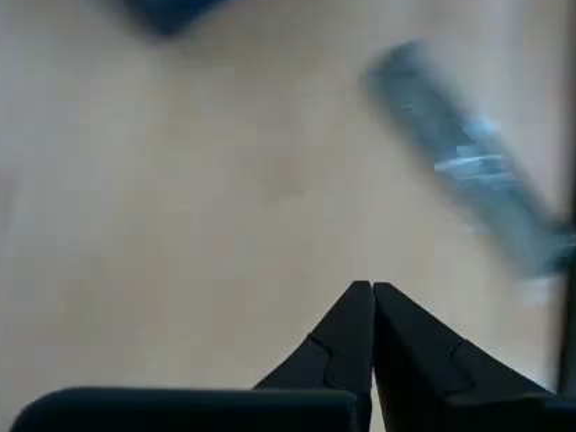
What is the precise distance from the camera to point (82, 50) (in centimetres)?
14.2

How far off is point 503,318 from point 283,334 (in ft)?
0.350

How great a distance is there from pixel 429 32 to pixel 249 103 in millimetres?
84

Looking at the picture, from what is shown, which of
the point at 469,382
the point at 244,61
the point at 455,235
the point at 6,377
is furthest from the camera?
the point at 455,235

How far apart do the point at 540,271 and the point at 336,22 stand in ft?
0.485

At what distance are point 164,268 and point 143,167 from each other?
0.033 metres

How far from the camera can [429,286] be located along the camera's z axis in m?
0.185

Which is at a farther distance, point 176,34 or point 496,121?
point 496,121

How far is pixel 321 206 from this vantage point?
0.551ft

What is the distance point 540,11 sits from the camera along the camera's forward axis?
203 millimetres

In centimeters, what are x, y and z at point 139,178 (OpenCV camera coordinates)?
(-4.7, -1.2, 14.8)

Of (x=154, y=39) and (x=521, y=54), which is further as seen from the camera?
(x=521, y=54)

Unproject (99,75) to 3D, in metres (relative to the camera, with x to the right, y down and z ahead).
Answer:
(-0.058, -0.043, 0.144)

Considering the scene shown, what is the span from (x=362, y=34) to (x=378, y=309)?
0.124 m

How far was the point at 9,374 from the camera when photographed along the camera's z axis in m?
0.137

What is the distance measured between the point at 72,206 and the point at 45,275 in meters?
0.022

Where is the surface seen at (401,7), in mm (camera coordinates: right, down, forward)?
(46, -84, 178)

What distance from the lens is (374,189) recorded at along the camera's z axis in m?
0.175

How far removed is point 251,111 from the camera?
0.159m

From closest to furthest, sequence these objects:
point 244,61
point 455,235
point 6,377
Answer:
point 6,377
point 244,61
point 455,235

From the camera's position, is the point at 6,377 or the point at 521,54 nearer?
the point at 6,377

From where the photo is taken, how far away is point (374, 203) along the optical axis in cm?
17.5

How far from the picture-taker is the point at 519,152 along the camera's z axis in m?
0.200
